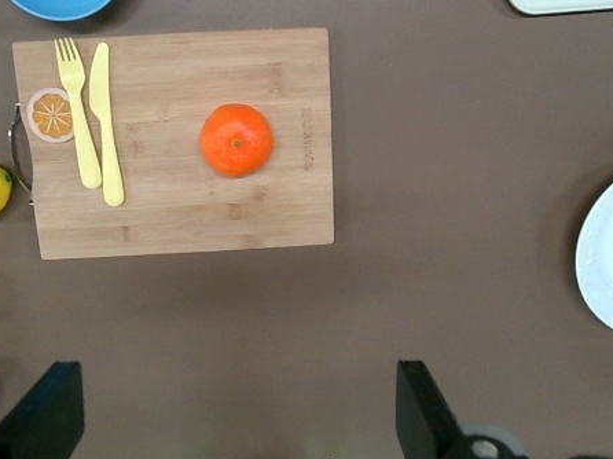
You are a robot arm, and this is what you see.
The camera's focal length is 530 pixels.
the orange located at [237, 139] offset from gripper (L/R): 0.03 m left.
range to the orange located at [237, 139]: 0.52 m.
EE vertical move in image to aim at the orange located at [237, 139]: Up.
